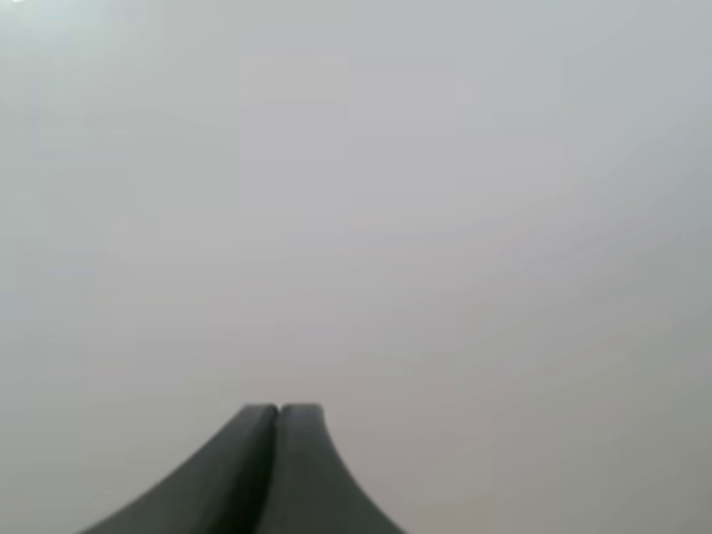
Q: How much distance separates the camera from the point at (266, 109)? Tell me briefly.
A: In this image, the depth of the point at (266, 109) is roughly 545 millimetres.
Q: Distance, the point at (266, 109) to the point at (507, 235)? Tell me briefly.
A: Straight-line distance, the point at (266, 109) to the point at (507, 235): 222 millimetres.
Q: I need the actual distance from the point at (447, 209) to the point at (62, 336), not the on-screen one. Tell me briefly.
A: distance from the point at (447, 209) to the point at (62, 336) is roughly 326 millimetres
